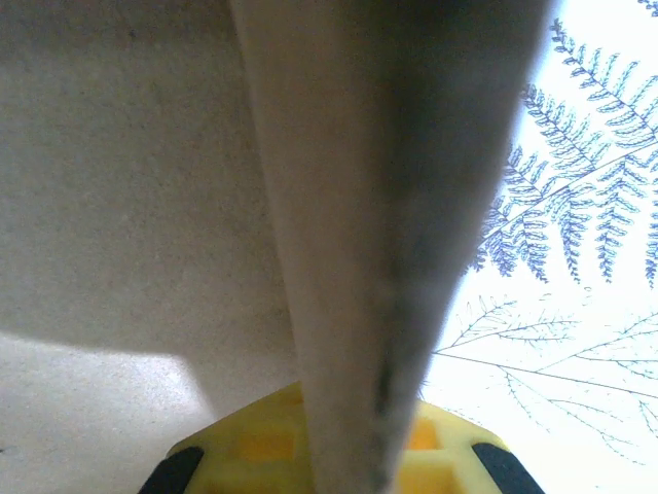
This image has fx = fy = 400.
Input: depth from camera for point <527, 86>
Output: 13.1 cm.
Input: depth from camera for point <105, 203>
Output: 12.0 cm.
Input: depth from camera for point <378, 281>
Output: 13.8 cm.
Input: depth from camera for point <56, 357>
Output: 12.4 cm.
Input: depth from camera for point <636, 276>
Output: 14.7 cm.
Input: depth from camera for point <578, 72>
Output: 13.3 cm.
